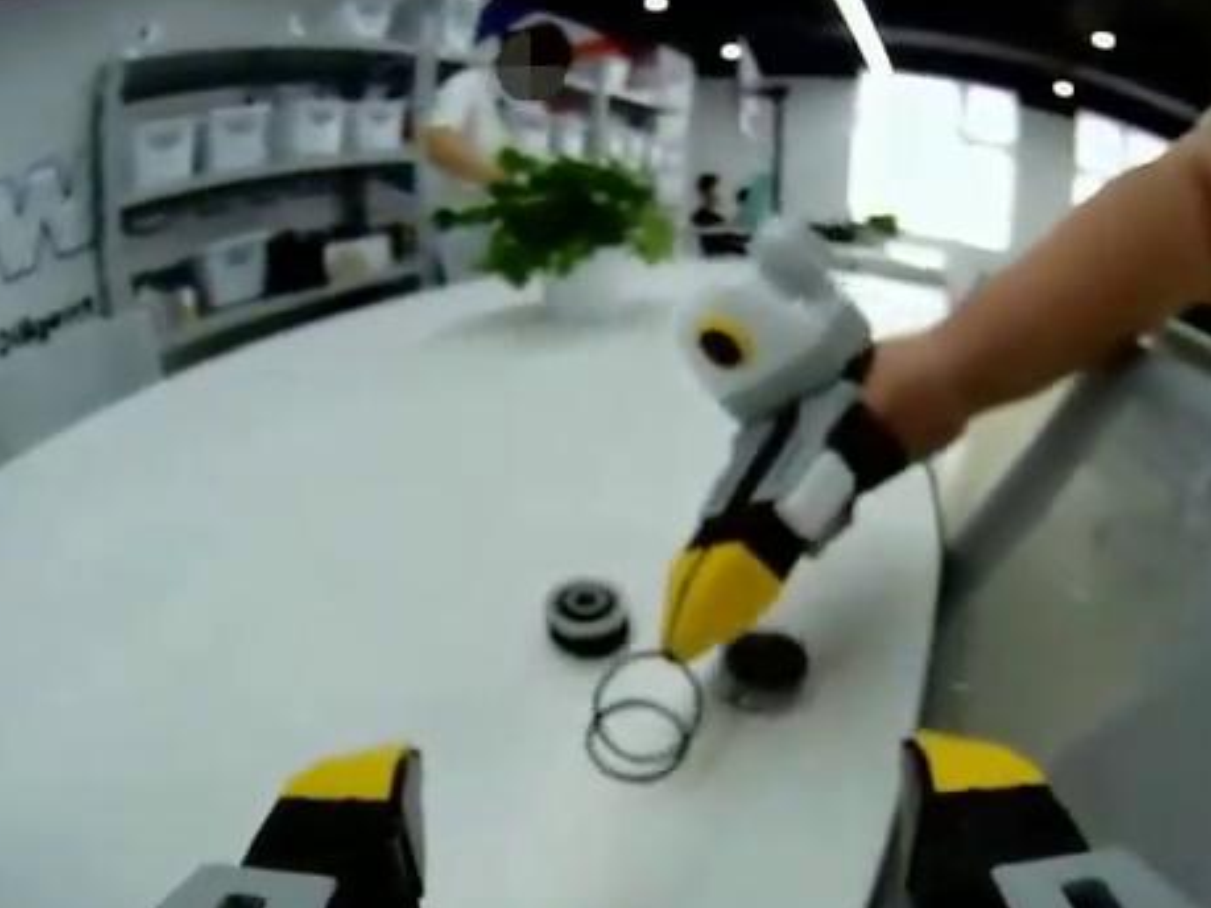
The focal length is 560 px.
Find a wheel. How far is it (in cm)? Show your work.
Pixel: (587, 613)
Edges: (547, 618), (629, 618)
Apparent span = 629 - 547 = 82 px
Real span ≈ 4.0 cm
Distance = focal length * real span / apparent span = 560 * 4.0 / 82 = 27.3 cm
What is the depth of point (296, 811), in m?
0.071
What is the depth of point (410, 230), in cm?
264.5
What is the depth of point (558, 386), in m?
0.617
